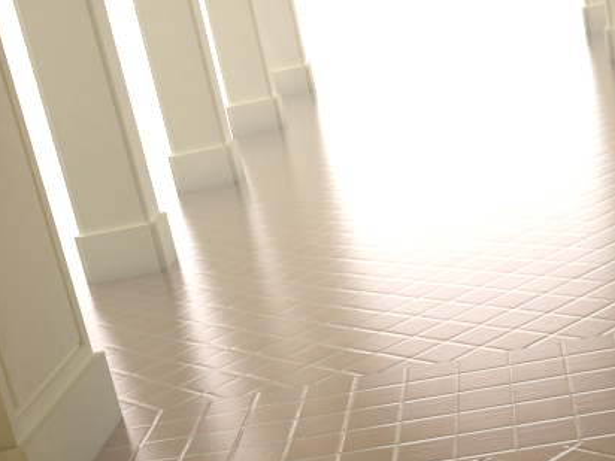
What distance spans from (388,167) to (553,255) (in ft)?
16.1

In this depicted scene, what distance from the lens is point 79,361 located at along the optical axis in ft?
24.5

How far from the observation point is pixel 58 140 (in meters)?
11.4

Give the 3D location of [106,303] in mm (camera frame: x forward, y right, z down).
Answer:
(10797, -1642, 605)

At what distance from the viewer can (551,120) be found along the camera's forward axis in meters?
14.7

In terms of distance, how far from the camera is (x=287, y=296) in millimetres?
9768

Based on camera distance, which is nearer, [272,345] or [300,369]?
[300,369]

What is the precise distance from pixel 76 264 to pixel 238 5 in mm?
7032

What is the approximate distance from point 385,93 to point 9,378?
1424 centimetres

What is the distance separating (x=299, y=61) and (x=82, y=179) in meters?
11.5

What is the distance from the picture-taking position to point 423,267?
31.9 feet

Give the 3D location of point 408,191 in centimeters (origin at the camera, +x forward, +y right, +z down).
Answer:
(1258, 96, -36)

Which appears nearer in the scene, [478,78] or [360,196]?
[360,196]

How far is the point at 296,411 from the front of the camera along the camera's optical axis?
727 cm

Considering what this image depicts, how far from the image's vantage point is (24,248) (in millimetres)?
7027

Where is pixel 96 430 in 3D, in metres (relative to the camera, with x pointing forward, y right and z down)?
(7.35, -1.20, 1.13)

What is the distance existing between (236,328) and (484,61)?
1301cm

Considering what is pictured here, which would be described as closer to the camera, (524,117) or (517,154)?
(517,154)

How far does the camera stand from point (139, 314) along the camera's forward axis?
1022 centimetres

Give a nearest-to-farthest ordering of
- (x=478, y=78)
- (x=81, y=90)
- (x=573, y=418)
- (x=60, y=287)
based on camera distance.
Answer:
(x=573, y=418), (x=60, y=287), (x=81, y=90), (x=478, y=78)

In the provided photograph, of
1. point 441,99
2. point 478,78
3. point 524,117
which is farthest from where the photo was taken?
point 478,78

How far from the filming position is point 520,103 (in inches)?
644

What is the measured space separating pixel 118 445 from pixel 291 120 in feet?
41.0
